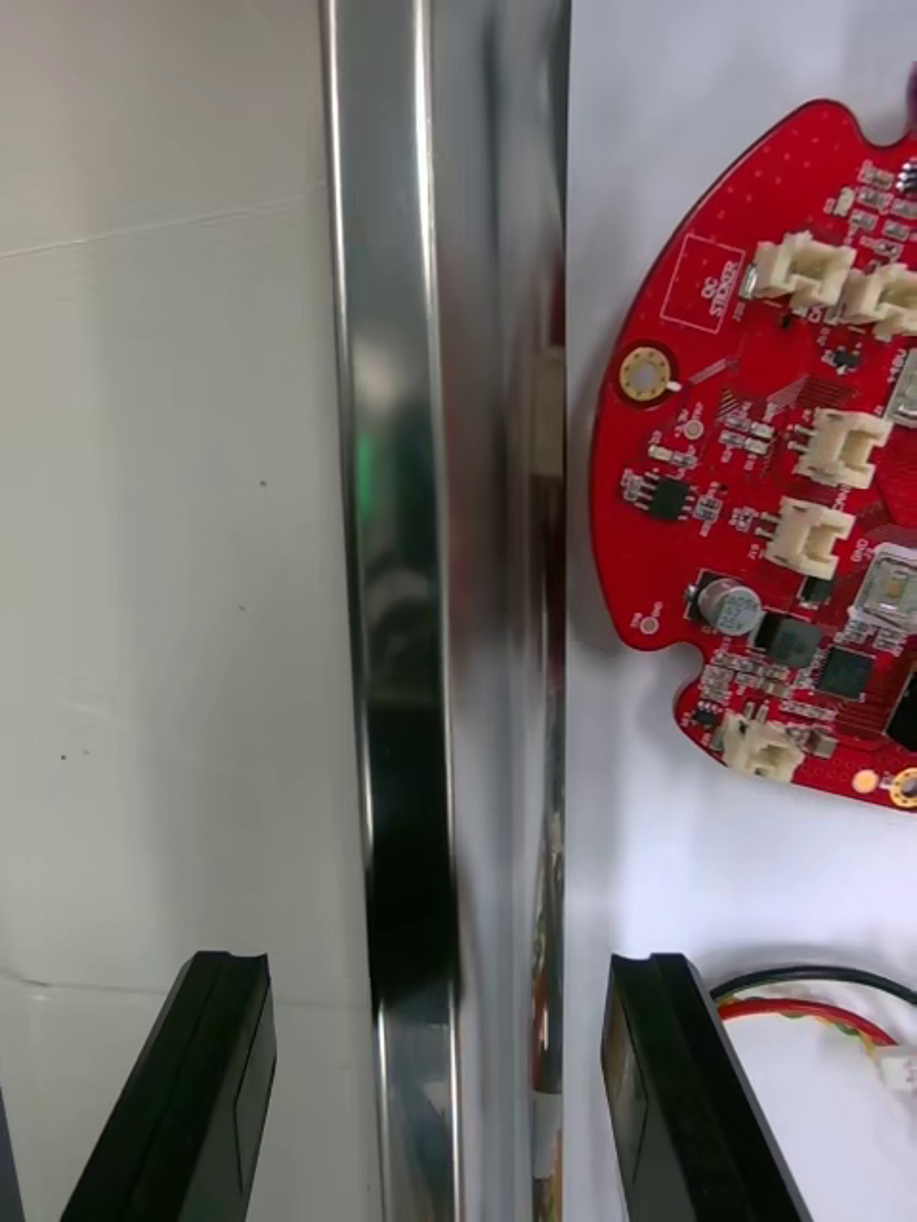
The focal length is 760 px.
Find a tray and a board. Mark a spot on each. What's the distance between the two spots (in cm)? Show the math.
Tray: at (409, 478), depth ~ 7.9 cm
Board: at (786, 497), depth ~ 9.2 cm
Offset in the image plane ~ 4.6 cm
Depth offset = 9.2 - 7.9 = 1.3 cm
Straight-line distance = sqrt(offset in the image plane**2 + depth offset**2) = sqrt(4.6**2 + 1.3**2) = 4.8 cm
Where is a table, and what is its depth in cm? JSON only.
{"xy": [172, 478], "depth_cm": 11.6}
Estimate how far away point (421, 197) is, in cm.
7.4
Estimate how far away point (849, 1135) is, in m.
0.123
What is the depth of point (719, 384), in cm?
8.9
